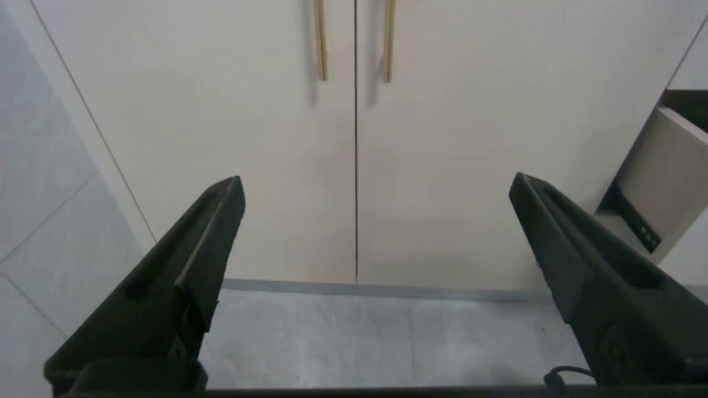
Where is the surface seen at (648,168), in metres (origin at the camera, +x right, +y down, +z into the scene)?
(0.426, -0.050, 0.505)

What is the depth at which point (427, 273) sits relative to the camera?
757mm

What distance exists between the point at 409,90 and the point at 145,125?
0.404 metres

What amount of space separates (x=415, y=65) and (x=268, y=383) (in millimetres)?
654

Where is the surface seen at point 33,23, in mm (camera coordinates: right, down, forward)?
(-412, -235, 462)

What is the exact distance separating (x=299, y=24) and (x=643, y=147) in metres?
0.524

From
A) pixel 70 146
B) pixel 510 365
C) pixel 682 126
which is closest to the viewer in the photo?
pixel 682 126

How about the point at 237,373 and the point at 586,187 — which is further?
the point at 237,373

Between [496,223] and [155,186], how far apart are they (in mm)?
614

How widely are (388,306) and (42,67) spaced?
30.35 inches

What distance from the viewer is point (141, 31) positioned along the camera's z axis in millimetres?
461

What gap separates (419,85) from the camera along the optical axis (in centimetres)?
49.2

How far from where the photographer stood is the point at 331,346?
784 millimetres

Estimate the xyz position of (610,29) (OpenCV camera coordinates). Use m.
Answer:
(0.320, -0.215, 0.435)

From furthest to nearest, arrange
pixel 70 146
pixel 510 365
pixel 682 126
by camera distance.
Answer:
pixel 510 365 > pixel 70 146 > pixel 682 126

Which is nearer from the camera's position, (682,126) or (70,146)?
(682,126)

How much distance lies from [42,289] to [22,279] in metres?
0.037

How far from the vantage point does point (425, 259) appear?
0.726 meters

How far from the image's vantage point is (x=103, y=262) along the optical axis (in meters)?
0.641

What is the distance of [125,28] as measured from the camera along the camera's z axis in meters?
0.459

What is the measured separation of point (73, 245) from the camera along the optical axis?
1.895ft

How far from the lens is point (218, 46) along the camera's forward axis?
46.9 cm

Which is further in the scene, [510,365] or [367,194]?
[510,365]
